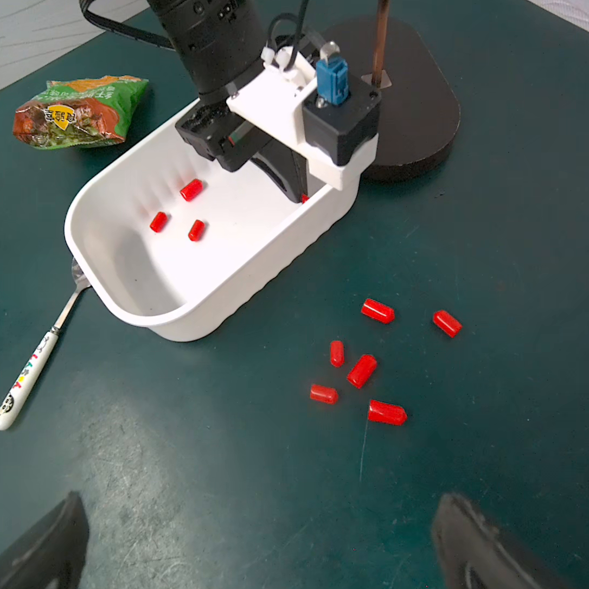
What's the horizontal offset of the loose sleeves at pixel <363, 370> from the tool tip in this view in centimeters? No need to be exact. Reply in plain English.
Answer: 8 cm to the right, approximately.
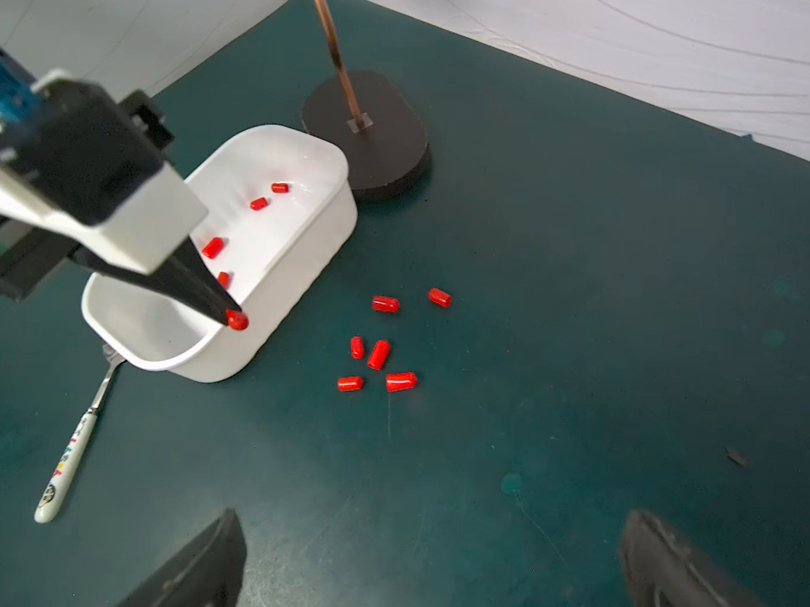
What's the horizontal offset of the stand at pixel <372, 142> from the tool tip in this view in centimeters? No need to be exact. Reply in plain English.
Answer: 6 cm to the left, approximately.
